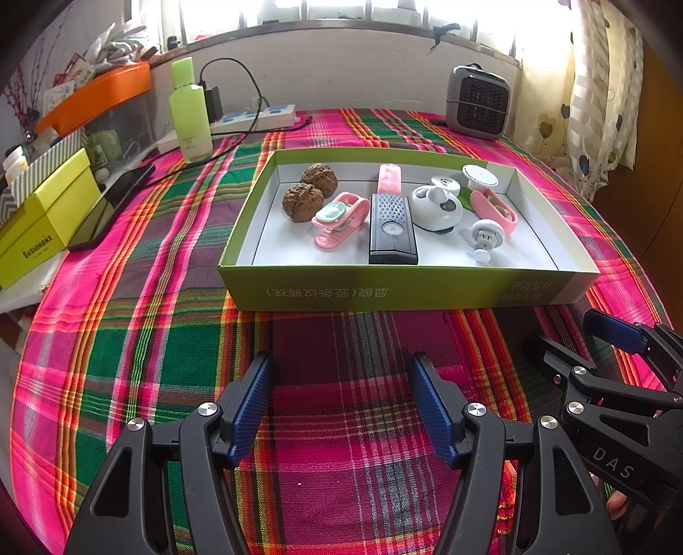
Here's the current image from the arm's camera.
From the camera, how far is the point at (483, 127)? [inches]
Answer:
Approximately 13.6 in.
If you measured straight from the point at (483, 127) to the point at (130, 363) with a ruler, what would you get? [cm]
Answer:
Estimated: 55.1 cm.
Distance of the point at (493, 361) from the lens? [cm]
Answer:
Estimated at 12.2 cm.
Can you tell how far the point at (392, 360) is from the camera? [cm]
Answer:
About 12.5 cm from the camera.
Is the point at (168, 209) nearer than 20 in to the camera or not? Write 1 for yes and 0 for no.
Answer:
1
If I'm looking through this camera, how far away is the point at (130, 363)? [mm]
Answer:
118 mm.
